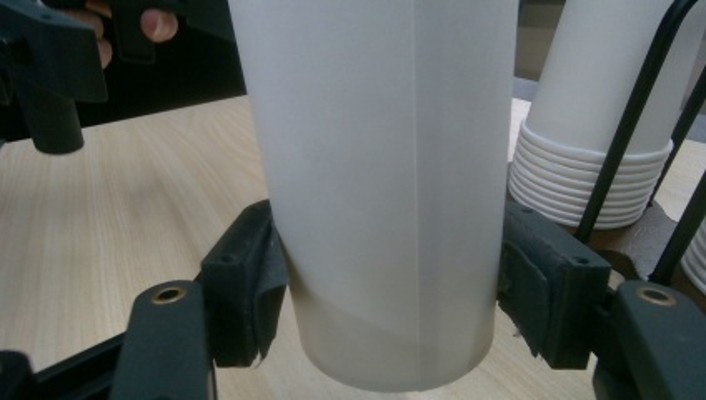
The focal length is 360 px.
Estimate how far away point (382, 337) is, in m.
0.067
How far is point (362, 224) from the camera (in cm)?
5.9
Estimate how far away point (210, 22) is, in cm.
18.4
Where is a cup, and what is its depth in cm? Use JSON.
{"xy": [383, 182], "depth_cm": 5.6}
